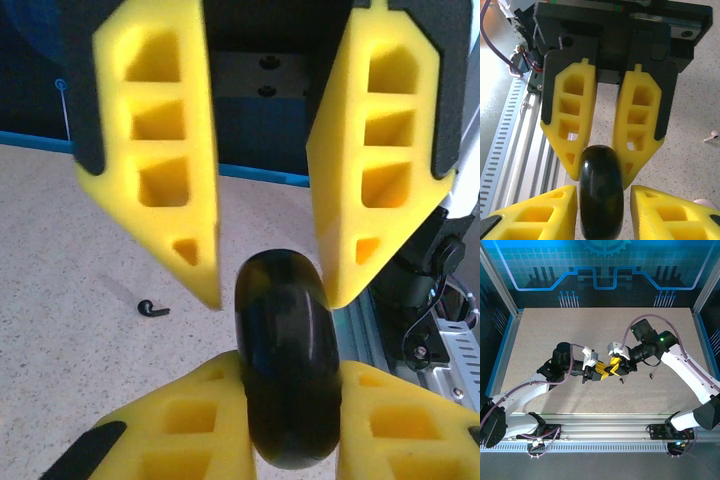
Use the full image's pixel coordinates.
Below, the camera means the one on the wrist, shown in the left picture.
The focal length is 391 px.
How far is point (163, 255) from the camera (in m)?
0.078
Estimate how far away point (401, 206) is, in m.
0.083
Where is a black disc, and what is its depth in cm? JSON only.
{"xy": [281, 321], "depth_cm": 7.1}
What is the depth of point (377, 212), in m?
0.082
